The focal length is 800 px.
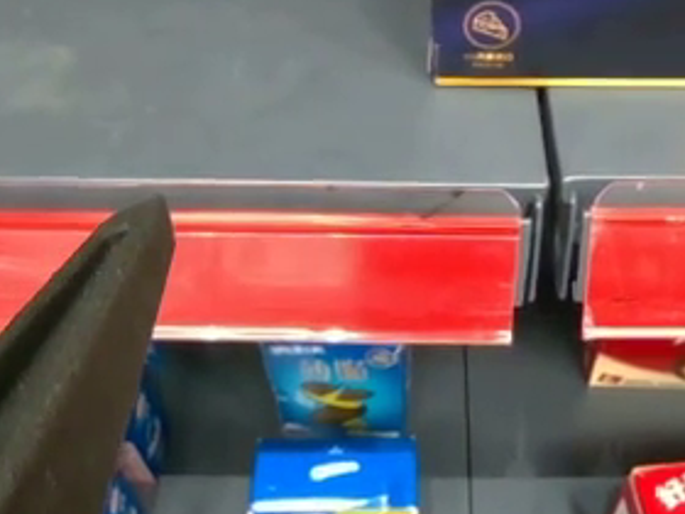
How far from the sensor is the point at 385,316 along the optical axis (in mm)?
242

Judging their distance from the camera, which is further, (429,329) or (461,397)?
(461,397)

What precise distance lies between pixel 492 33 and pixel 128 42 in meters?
0.127

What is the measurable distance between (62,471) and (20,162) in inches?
7.01

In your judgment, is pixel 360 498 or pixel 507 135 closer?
pixel 507 135

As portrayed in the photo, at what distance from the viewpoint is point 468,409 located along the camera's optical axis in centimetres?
64.0

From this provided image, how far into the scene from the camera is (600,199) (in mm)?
221

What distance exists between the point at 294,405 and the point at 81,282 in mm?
507

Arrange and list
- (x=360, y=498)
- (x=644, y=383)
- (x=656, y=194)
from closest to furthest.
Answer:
(x=656, y=194)
(x=360, y=498)
(x=644, y=383)

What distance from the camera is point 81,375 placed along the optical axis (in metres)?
0.093

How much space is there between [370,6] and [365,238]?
0.105 meters

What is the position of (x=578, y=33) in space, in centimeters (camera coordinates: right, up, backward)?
(7.2, 6.8, -23.5)

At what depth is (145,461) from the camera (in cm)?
60.7

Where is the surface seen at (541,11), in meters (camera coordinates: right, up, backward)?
(0.059, 0.073, -0.231)

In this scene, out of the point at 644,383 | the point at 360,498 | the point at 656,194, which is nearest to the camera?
the point at 656,194

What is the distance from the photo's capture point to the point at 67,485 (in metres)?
0.089

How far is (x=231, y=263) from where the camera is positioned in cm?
23.8

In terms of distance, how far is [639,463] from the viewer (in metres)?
0.599

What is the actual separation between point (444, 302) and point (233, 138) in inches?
3.19

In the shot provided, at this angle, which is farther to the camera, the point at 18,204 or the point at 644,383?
the point at 644,383

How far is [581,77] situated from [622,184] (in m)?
0.044

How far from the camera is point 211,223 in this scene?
233mm

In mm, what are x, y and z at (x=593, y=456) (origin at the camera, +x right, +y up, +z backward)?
(196, -156, -607)
